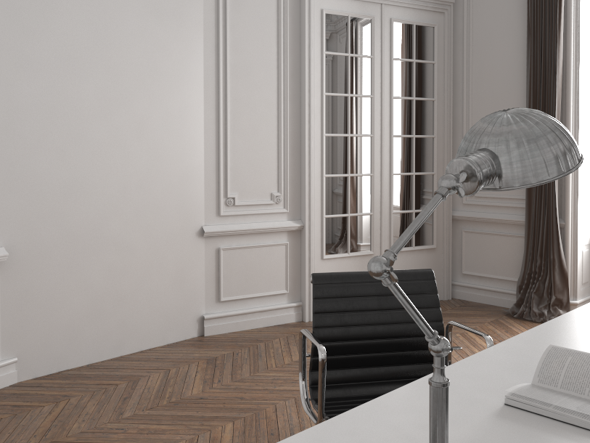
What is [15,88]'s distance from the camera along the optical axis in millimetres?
3742

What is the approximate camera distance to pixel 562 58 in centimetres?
503

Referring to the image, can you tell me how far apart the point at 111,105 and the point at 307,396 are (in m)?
2.63

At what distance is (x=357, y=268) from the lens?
5.46 m

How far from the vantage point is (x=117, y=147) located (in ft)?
13.9

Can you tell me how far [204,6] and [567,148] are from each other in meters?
4.02

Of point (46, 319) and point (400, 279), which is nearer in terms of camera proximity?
point (400, 279)

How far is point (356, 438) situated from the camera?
56.1 inches

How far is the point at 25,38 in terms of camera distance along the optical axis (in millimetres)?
3750

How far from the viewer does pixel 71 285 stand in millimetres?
4103

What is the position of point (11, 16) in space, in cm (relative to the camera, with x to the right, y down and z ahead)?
(-165, -120, 369)

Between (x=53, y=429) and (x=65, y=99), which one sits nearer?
(x=53, y=429)

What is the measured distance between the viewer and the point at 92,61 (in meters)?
4.06

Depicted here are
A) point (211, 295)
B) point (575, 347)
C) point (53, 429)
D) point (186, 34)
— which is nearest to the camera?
point (575, 347)

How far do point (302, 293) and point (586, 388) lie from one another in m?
3.70

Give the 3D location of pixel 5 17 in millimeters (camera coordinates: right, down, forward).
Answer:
(-1680, -1180, 3663)

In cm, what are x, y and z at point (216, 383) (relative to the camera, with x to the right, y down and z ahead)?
(-46, 95, 389)

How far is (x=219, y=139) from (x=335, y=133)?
101 cm

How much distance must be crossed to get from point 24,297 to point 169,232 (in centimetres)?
107

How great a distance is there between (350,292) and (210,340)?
8.53ft

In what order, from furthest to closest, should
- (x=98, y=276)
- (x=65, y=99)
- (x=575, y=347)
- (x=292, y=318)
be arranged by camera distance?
(x=292, y=318), (x=98, y=276), (x=65, y=99), (x=575, y=347)

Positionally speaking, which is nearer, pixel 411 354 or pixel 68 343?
pixel 411 354

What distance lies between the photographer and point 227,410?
11.4ft
